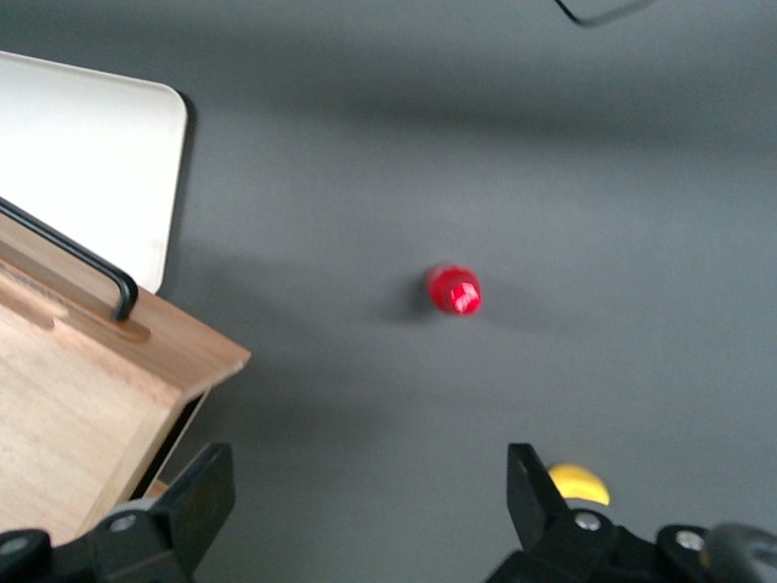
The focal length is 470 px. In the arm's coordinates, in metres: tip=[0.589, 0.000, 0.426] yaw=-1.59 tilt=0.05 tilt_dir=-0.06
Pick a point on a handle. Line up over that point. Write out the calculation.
Handle: at (128, 288)
Going straight down, the gripper lands at: (388, 305)
Offset right in the image ~ -0.180 m
Offset up in the image ~ 0.045 m
Image right, in the arm's axes = (cos(yaw), sin(yaw)) = (cos(-1.59), sin(-1.59)) = (-0.019, -1.000)
Image up, in the arm's axes = (-sin(yaw), cos(yaw)) = (1.000, -0.019)
Move = offset right * image right + offset up * image up = -0.180 * (-0.019, -1.000) + 0.045 * (1.000, -0.019) = (0.048, 0.179) m
Goal = tip + move = (0.589, 0.000) + (0.048, 0.179) = (0.637, 0.179) m
Distance to move = sqrt(0.048**2 + 0.179**2) = 0.185 m
Already lined up (within 0.02 m)? 0.185 >= 0.02, so no
